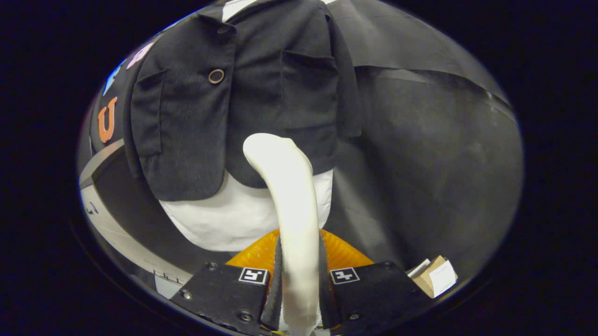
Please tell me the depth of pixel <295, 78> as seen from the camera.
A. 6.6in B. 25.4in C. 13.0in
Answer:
A. 6.6in
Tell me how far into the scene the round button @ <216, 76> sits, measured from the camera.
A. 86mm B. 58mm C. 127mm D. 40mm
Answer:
C. 127mm
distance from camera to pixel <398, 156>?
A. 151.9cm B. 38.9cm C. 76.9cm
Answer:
B. 38.9cm
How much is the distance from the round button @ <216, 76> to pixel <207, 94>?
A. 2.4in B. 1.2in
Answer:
B. 1.2in
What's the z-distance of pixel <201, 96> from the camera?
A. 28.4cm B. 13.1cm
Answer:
B. 13.1cm
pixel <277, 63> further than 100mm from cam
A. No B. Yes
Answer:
B. Yes
